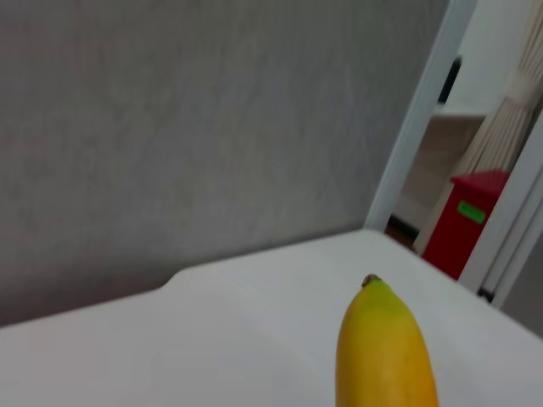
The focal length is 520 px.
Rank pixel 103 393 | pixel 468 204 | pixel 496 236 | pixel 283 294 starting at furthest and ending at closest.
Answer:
pixel 468 204 → pixel 496 236 → pixel 283 294 → pixel 103 393

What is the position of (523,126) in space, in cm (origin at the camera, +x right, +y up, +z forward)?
(73.7, 22.7, 149.6)

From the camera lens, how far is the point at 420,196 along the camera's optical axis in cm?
182.7

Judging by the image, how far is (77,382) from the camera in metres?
0.412

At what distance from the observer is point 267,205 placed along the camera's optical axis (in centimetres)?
63.2

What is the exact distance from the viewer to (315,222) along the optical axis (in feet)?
2.362

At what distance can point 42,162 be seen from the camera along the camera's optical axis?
0.430 m

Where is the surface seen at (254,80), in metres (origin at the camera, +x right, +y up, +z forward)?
(-0.012, 0.124, 0.514)

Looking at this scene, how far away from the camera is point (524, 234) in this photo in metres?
1.123

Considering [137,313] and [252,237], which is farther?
[252,237]

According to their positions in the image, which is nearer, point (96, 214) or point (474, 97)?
point (96, 214)

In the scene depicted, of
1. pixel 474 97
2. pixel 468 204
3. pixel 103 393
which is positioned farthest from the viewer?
pixel 474 97

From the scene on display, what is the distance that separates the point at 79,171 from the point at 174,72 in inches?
4.73

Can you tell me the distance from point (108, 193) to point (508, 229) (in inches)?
36.88

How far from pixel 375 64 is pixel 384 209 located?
0.267 meters

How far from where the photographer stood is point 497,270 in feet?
3.838

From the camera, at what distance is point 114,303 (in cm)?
49.9

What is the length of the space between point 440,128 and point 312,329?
4.291 ft

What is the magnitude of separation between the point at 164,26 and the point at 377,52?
28.4 centimetres

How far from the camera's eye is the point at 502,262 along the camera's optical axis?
1158 mm

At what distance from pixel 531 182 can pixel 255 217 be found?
72.9 centimetres

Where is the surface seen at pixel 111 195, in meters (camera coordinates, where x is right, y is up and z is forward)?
(-0.144, 0.010, 0.485)
